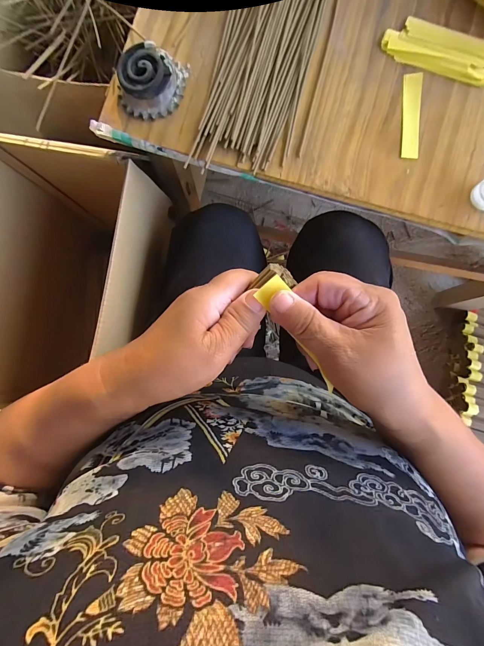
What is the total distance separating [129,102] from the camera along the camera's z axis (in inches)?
15.00

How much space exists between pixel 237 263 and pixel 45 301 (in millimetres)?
507

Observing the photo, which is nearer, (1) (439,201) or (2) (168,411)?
(2) (168,411)

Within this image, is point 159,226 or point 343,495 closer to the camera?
point 343,495

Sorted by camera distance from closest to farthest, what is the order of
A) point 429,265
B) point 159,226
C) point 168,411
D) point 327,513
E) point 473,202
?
point 327,513
point 168,411
point 473,202
point 159,226
point 429,265

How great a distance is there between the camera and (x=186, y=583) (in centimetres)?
11.7

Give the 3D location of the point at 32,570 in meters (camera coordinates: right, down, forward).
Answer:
(-0.088, 0.104, 0.122)

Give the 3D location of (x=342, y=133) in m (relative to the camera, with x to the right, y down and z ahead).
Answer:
(0.130, -0.245, 0.373)

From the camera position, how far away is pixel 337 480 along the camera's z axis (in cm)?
17.2

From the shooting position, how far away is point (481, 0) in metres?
0.360

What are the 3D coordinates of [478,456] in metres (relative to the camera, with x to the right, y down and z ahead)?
(0.164, 0.092, 0.199)

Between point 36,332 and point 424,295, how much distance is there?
0.970 metres

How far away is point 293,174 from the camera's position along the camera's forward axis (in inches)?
14.60

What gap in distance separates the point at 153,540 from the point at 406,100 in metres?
0.517

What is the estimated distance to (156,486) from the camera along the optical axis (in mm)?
158

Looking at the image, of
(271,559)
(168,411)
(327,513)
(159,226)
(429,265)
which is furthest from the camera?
(429,265)

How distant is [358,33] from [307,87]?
0.327 ft

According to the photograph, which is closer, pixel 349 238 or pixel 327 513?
pixel 327 513

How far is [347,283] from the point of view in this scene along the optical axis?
0.175 m

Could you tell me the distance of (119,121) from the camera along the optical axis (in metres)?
0.386

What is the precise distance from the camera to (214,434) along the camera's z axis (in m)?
0.190

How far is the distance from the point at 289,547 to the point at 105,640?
8.0 cm

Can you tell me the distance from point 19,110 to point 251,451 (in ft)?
2.348
